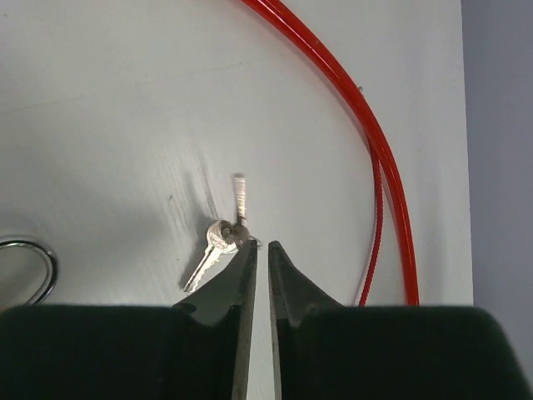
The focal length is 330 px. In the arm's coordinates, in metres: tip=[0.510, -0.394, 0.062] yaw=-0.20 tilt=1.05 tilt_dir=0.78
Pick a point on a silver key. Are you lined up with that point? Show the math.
Silver key: at (219, 246)
Spot straight below the gripper: (207, 233)
Gap right in the picture ≈ 0.007 m
Gap up in the picture ≈ -0.008 m
Picture right, in the arm's axes = (cos(yaw), sin(yaw)) = (cos(-0.20), sin(-0.20)) = (0.980, -0.199)
Picture up, in the arm's axes = (-sin(yaw), cos(yaw)) = (0.199, 0.980)
Move = gap right · picture right + gap up · picture up = 0.007 · (0.980, -0.199) + (-0.008) · (0.199, 0.980) = (0.005, -0.009) m
Goal = tip + move = (0.510, -0.394) + (0.005, -0.009) = (0.515, -0.403) m
Distance to move = √(0.005² + (-0.009)²) = 0.010 m
Lined up (within 0.02 m)? 0.010 < 0.02, so yes
